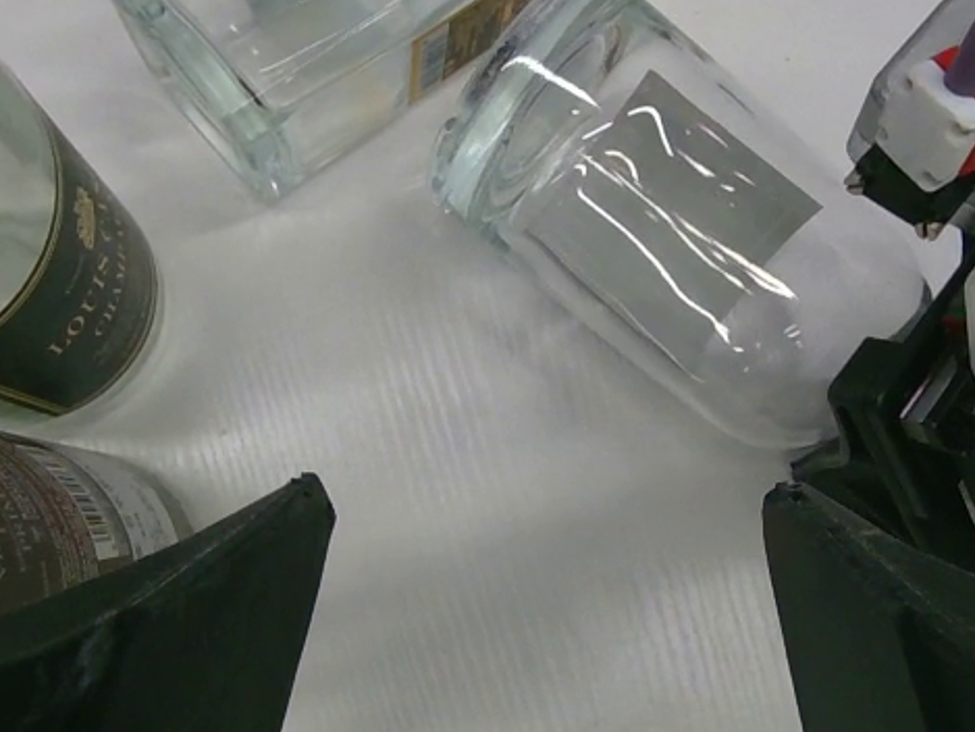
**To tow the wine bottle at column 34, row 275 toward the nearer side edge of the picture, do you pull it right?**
no

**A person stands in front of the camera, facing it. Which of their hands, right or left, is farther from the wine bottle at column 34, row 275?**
left

